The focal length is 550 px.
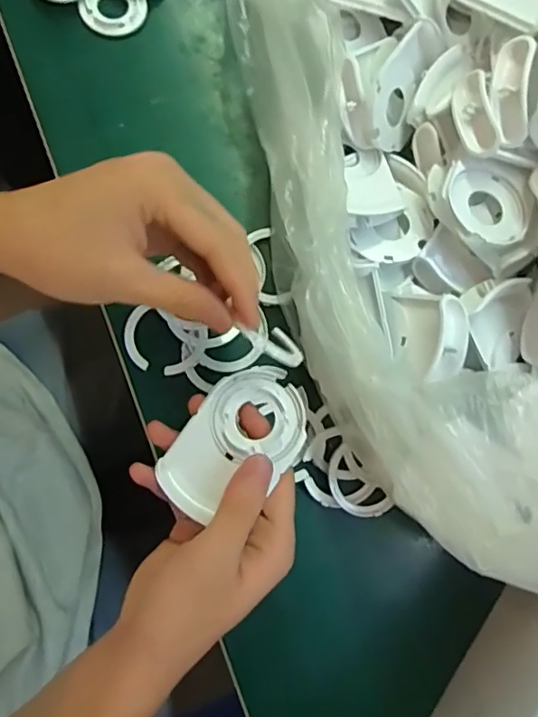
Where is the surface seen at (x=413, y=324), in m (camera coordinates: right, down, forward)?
(0.086, -0.020, 0.320)

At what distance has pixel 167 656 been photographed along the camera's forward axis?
0.255 metres

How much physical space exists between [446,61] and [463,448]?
247 millimetres

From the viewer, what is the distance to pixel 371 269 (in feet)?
1.053

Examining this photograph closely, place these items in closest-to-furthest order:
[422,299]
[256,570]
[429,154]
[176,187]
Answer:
1. [176,187]
2. [256,570]
3. [422,299]
4. [429,154]

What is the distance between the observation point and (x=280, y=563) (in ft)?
0.913

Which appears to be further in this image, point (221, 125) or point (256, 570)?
point (221, 125)

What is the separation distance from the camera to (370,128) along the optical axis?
347mm

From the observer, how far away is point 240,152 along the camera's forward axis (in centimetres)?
37.7

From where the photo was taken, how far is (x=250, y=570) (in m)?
0.269

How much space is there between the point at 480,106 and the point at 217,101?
0.578ft

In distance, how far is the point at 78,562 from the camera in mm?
455

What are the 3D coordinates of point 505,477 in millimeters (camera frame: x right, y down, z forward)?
(119, 60, 272)

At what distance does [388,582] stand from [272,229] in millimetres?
266

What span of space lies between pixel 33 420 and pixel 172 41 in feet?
1.053

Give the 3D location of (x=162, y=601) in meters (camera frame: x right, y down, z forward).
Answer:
(-0.048, 0.111, 0.252)

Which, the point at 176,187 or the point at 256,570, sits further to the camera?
the point at 256,570

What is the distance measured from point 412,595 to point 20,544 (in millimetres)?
298

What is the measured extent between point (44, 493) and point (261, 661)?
0.216 meters

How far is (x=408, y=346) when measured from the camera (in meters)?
0.318

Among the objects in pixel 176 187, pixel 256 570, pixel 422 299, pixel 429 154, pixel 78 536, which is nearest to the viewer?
pixel 176 187

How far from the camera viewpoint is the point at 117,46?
38.0cm

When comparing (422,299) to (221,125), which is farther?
(221,125)
